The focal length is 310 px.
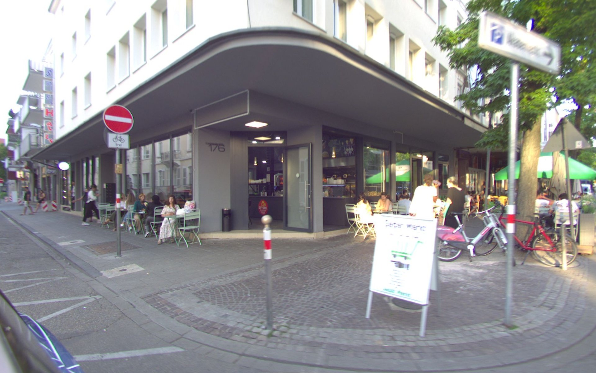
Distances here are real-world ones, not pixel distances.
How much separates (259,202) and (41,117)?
2259cm

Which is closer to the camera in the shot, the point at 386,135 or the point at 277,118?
the point at 277,118

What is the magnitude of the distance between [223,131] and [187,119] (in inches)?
40.2

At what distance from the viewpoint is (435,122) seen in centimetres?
1009

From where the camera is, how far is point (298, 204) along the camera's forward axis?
8691 millimetres

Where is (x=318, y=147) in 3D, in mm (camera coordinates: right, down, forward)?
(662, -982, 8302)

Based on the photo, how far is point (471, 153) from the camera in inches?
723

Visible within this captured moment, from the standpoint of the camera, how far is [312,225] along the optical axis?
8.24m

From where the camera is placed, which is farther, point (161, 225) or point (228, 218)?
point (228, 218)

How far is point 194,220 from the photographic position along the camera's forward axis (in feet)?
26.8

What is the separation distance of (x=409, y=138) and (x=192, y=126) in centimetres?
841

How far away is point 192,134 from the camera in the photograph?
27.3ft

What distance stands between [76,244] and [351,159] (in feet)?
29.4

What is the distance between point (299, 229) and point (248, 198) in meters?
1.72

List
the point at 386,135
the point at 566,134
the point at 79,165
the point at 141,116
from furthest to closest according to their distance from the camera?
the point at 79,165 > the point at 386,135 > the point at 141,116 > the point at 566,134

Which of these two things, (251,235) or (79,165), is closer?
(251,235)

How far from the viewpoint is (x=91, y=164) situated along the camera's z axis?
17.8 meters

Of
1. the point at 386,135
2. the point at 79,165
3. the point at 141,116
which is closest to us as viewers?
the point at 141,116

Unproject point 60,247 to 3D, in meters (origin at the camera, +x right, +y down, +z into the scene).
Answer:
(-6.20, 1.60, 8.24)

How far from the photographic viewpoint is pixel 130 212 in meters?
9.98

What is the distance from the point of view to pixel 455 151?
16.6 m

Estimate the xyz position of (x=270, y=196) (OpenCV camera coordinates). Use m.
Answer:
(-0.89, 0.44, 12.29)

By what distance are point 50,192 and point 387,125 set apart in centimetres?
2631
